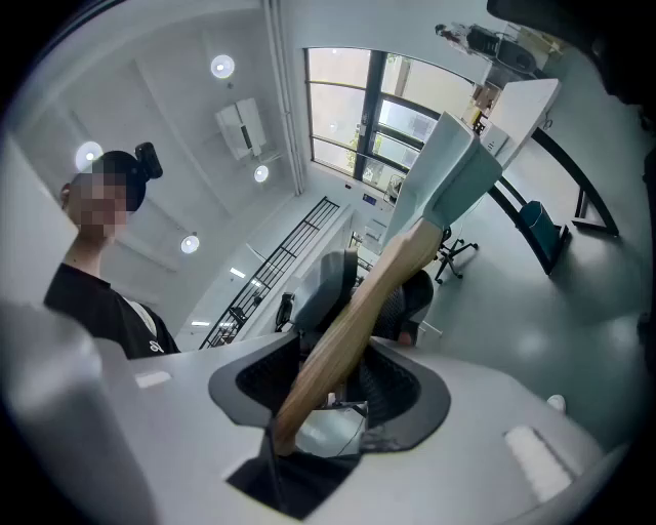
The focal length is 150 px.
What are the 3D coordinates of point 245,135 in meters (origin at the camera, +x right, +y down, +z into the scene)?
(-1.867, -2.748, 2.623)

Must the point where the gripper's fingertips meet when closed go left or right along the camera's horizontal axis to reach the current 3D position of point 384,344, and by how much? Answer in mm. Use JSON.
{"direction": "right", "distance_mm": 36}

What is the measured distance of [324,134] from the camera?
3.751 metres

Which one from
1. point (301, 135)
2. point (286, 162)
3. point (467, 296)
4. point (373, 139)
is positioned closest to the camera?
point (467, 296)

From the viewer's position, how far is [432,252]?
0.277ft

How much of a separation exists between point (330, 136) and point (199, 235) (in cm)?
469.7

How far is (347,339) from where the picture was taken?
7.0cm

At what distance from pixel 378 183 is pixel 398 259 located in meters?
4.806

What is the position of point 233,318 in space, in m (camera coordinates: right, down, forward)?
(-2.982, 1.796, 4.156)

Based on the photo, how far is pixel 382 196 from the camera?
414.2 cm

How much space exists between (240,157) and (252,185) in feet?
3.658

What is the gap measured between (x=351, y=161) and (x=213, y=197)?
403.1 centimetres

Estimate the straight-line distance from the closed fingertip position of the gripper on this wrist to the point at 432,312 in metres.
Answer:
1.955

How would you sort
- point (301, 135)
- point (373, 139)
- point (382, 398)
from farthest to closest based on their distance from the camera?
1. point (301, 135)
2. point (373, 139)
3. point (382, 398)

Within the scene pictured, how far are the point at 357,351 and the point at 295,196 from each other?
602.5 cm

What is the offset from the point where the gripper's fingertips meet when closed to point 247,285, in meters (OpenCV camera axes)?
(-2.508, 0.723, 4.259)

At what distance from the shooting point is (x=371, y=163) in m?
3.725

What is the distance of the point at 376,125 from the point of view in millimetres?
2806

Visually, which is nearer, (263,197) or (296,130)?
(296,130)

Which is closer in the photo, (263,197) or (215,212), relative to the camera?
(215,212)

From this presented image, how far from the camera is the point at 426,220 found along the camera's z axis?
0.087 m

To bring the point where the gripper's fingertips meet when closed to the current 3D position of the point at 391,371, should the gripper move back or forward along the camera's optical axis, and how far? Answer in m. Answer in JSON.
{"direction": "back", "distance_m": 0.048}

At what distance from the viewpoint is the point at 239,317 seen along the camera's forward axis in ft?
13.459

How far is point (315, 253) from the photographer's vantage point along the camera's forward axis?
4.534 metres

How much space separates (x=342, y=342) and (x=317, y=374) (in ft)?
0.068

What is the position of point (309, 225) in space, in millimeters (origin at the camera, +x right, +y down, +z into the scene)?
(-703, -1176, 5081)

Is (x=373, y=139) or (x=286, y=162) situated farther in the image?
(x=286, y=162)
